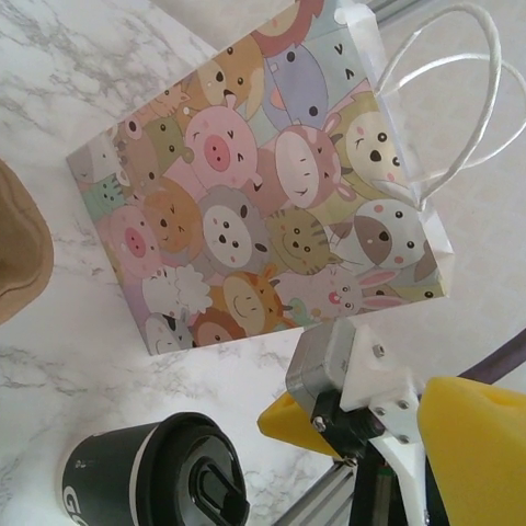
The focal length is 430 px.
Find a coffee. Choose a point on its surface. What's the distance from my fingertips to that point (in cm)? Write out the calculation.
Where the fingertips would meet: pixel (205, 395), depth ≈ 9.5 cm
Coffee: pixel (160, 472), depth ≈ 25.0 cm
Forward = object depth − fingertip depth = 25.0 − 9.5 = 15.5 cm
Right of the fingertips ≈ -2.5 cm
Down from the fingertips ≈ 9.4 cm
Distance = √(forward² + right² + down²) = √(15.5² + (-2.5)² + 9.4²) = 18.3 cm
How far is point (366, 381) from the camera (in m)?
0.166
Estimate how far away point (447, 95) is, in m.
0.666
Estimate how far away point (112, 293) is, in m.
0.406
